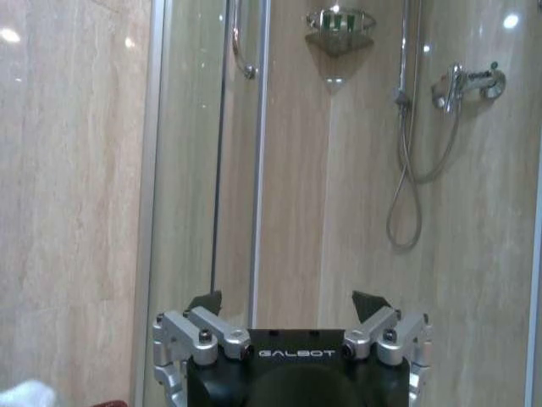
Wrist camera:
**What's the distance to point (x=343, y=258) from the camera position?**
About 1.287 m

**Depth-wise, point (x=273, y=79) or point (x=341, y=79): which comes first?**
Point (x=273, y=79)

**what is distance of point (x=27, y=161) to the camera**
About 0.655 m

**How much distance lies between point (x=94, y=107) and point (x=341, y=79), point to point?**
About 1.057 m

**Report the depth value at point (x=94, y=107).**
About 0.737 m

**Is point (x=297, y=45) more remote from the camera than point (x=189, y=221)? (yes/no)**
Yes

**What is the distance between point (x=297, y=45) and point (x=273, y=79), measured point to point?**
About 0.214 m

